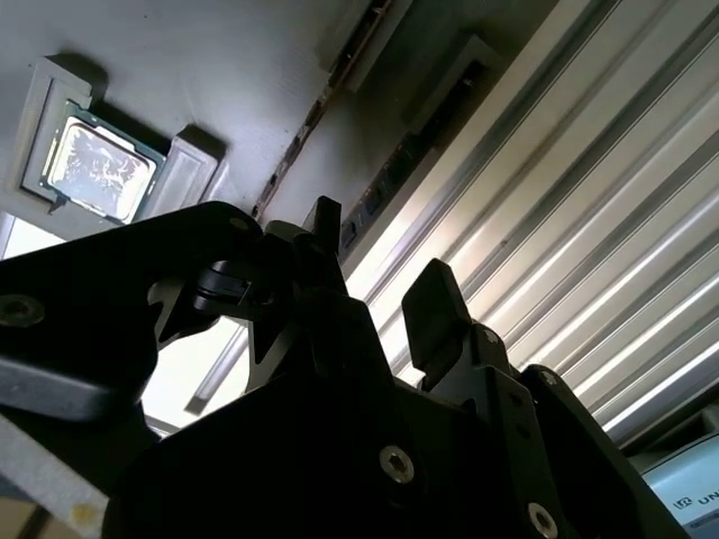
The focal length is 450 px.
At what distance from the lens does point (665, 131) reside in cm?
18.0

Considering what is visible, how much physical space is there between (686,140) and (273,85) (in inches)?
6.66

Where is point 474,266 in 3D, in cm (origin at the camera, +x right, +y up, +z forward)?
(5.5, 0.1, 21.0)

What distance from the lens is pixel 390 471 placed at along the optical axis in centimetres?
6.1

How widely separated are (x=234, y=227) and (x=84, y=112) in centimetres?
9.5

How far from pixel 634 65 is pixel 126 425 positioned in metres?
0.20

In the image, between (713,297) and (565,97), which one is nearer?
(565,97)

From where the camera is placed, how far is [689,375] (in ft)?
0.82

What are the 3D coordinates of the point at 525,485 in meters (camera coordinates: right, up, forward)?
(0.026, -0.033, 0.067)

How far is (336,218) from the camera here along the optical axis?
0.435 ft

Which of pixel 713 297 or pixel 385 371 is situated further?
pixel 713 297

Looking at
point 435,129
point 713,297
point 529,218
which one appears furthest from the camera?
point 713,297

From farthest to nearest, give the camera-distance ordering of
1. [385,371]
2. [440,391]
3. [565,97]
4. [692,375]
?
[692,375]
[565,97]
[440,391]
[385,371]

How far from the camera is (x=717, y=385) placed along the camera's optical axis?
255mm

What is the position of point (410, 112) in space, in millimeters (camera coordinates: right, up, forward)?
(20, 59, 169)

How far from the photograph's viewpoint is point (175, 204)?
0.17 m

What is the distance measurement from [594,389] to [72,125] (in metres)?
0.28

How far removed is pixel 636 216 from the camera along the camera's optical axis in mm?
199

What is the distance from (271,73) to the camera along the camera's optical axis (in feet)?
0.52

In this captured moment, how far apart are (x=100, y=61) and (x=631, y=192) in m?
0.22

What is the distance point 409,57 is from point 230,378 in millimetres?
182

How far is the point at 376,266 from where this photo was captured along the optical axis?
207 millimetres

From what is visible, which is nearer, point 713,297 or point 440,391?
point 440,391
